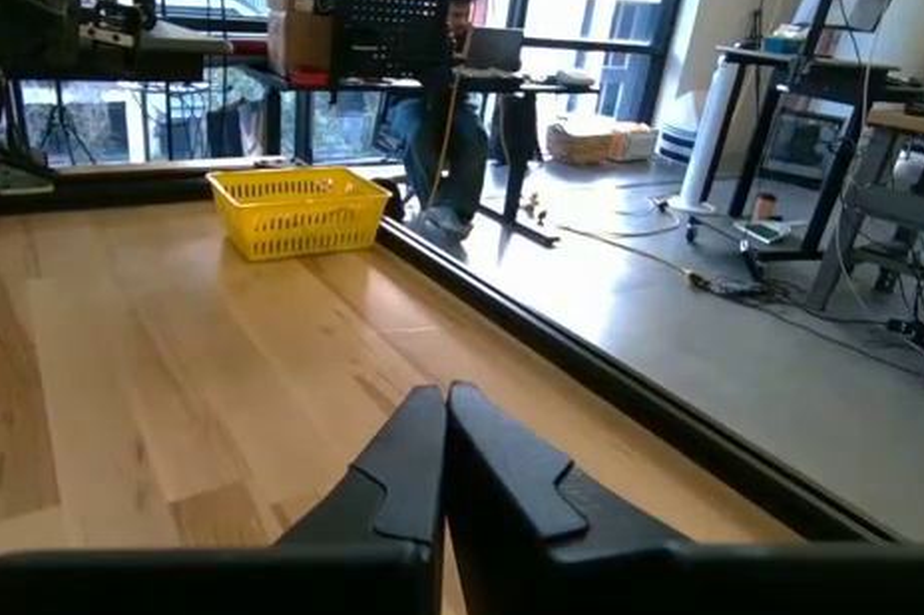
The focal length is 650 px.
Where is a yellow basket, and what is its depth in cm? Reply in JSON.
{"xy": [299, 211], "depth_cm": 58.1}
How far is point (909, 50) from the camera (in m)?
2.794
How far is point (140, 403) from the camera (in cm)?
38.0
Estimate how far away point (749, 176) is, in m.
3.411
